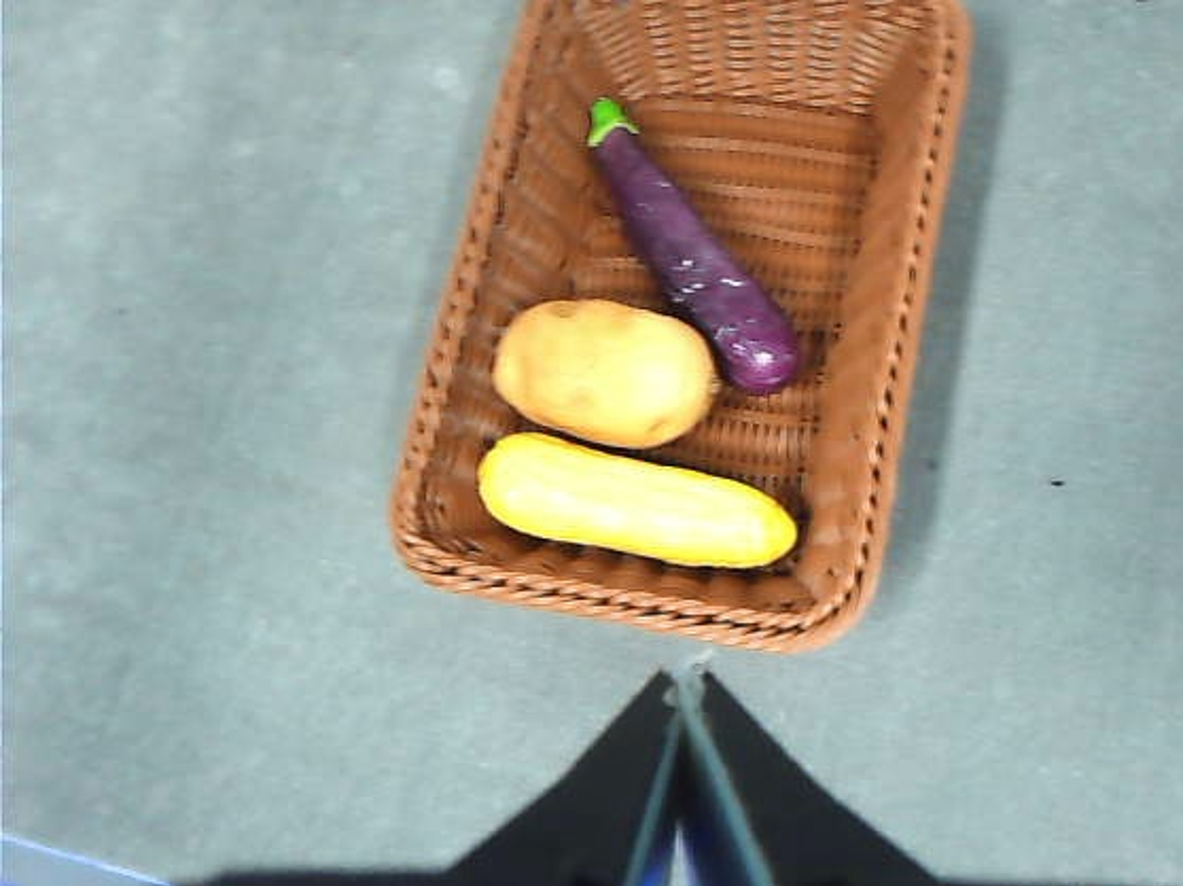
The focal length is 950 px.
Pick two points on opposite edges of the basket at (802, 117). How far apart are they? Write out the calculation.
True size ~ 19.0 cm
Edges: (456, 255), (918, 335)
Size in the image = sqrt((918 - 456)**2 + (335 - 255)**2) = 469 px
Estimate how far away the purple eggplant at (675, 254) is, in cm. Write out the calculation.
True size ~ 2.9 cm
Edges: (653, 271), (709, 230)
Size in the image = sqrt((709 - 653)**2 + (271 - 230)**2) = 69 px
Depth = focal length * true size / size in the image = 950 * 2.9 / 69 = 39.9 cm
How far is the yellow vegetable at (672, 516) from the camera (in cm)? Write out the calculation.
True size ~ 12.9 cm
Edges: (480, 471), (792, 545)
Size in the image = sqrt((792 - 480)**2 + (545 - 471)**2) = 321 px
Depth = focal length * true size / size in the image = 950 * 12.9 / 321 = 38.2 cm
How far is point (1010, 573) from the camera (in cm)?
40.7
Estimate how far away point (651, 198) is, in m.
0.411
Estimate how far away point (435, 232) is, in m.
0.477
